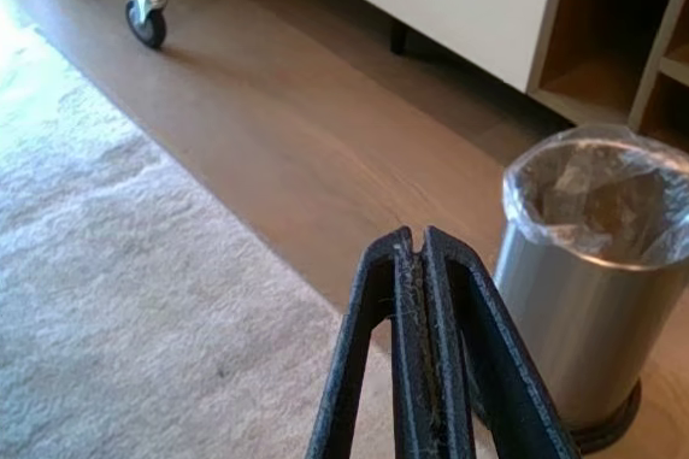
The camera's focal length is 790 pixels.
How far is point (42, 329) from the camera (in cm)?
102.9
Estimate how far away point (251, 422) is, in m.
0.947
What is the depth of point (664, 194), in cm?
81.0
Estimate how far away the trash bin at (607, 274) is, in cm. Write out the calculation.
True size ≈ 20.5 cm
Endpoints: (503, 197), (666, 318)
Size in the image = √((666 − 503)² + (318 − 197)²) = 203 px
Depth = focal length × true size ÷ size in the image = 790 × 20.5 ÷ 203 = 79.8 cm
